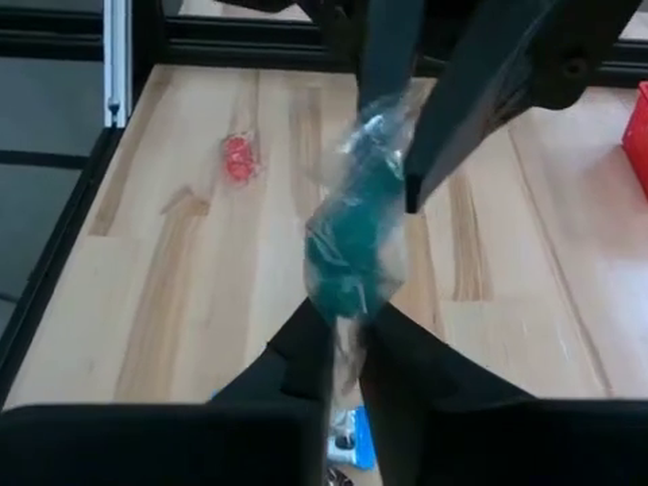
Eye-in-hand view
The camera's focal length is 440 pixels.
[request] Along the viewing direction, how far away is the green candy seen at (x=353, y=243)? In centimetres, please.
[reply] Roughly 8.3 centimetres.
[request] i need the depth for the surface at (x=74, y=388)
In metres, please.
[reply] Roughly 0.262 metres.
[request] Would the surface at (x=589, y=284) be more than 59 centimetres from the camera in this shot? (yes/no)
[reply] No.
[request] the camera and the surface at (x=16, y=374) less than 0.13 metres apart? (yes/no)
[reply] No.
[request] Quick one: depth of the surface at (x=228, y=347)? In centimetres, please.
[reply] Roughly 28.5 centimetres.
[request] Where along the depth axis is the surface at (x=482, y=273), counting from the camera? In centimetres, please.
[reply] Roughly 33.4 centimetres.
